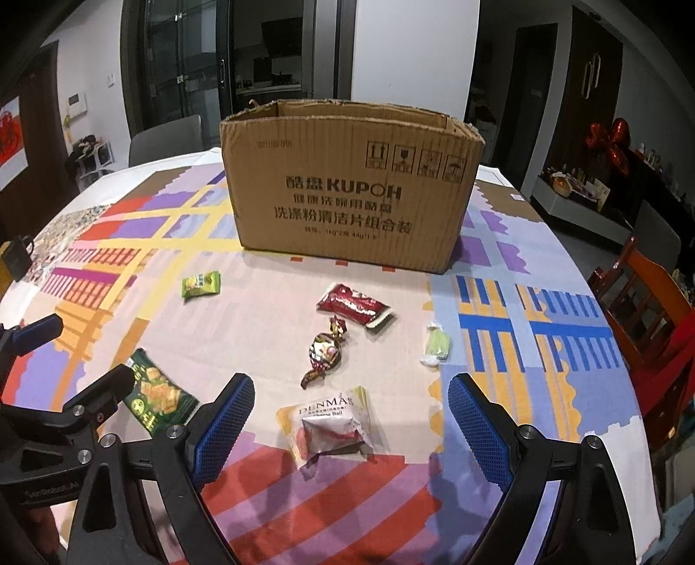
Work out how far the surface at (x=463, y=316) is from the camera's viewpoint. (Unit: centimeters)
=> 24.5 centimeters.
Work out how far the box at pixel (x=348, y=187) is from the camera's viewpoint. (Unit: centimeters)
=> 21.8 centimeters.
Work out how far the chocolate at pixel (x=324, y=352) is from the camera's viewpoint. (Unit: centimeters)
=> 19.5 centimeters.
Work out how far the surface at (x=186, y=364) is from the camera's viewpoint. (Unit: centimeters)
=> 19.4 centimeters.
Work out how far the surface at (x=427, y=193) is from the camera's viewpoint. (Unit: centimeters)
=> 21.0 centimeters.
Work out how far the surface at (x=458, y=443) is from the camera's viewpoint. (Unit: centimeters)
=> 16.3 centimeters.
